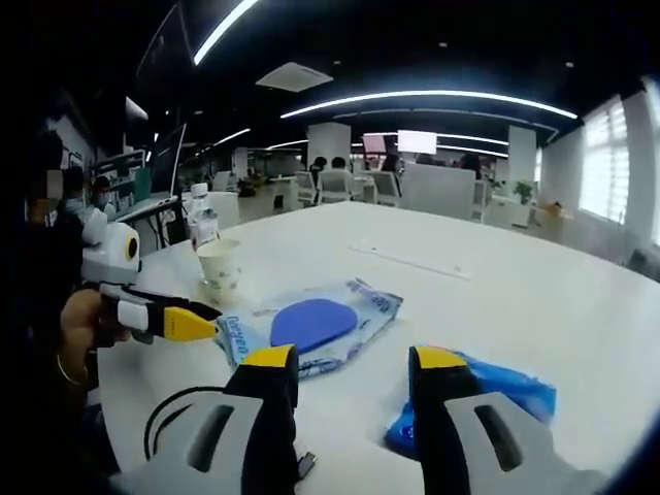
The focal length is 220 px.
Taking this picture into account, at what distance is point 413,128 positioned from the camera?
4.53 meters

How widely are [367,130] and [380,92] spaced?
147.1 cm

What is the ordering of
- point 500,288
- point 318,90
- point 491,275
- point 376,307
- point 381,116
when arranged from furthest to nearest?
point 381,116, point 318,90, point 491,275, point 500,288, point 376,307

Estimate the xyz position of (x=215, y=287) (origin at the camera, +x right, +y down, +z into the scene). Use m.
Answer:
(-0.197, 0.051, 0.270)

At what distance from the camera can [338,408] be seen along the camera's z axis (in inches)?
6.12

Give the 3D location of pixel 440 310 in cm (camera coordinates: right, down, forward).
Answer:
(13.0, 8.6, 29.1)

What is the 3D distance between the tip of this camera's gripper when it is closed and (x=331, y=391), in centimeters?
9.3

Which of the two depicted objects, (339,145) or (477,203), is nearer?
(477,203)

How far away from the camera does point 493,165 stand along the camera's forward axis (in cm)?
421.0

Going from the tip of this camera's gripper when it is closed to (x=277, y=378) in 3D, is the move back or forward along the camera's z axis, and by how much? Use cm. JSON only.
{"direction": "back", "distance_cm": 5.5}

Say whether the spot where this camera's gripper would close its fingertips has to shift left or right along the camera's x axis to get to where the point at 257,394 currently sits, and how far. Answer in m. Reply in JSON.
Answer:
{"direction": "left", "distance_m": 0.044}

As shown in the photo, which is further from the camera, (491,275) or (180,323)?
(491,275)

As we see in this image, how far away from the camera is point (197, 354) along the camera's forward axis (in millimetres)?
189

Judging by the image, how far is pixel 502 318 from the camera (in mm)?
260

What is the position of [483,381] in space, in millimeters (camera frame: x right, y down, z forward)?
(98, 96, 120)

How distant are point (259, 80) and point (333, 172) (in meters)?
2.10

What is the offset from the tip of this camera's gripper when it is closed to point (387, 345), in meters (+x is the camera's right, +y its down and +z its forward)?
(0.030, 0.052, 0.104)

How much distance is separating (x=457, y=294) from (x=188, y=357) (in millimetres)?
401

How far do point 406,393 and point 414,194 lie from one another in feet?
4.34

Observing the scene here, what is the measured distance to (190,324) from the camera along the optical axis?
0.474 ft

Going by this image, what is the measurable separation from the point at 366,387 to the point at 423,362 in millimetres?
124

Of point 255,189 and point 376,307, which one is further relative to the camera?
point 255,189

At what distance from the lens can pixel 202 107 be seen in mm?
3116

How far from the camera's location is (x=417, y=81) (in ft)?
9.40

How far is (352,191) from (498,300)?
294.4 centimetres

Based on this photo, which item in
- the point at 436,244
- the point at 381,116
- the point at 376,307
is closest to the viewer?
the point at 376,307

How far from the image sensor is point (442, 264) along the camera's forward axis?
0.44 metres
